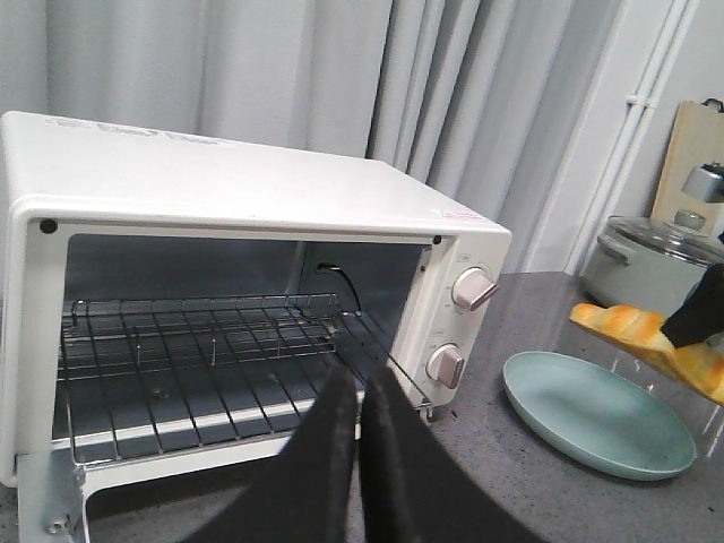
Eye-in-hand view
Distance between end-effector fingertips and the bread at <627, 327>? 435 mm
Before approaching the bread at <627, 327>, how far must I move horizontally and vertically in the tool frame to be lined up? 233 mm right, 161 mm down
